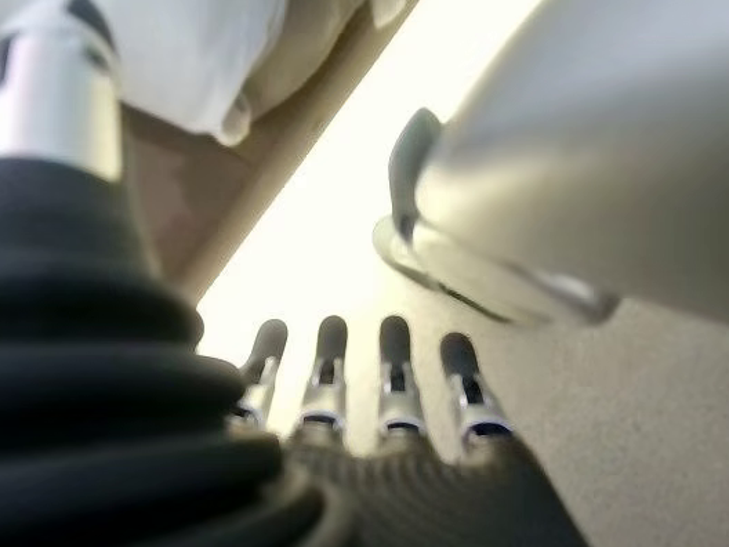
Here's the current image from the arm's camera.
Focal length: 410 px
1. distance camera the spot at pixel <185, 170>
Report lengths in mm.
The camera is 265 mm from the spot at pixel <185, 170>.
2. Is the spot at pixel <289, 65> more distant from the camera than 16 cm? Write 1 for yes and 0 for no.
1
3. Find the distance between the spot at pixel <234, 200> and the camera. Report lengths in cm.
The camera is 29.2 cm from the spot at pixel <234, 200>.
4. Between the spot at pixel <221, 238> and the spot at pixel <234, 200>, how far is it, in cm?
Just about 2.9 cm.
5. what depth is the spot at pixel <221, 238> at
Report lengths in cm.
Roughly 29.5 cm from the viewpoint.
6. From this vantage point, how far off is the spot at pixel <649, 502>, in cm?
Its depth is about 39.7 cm.
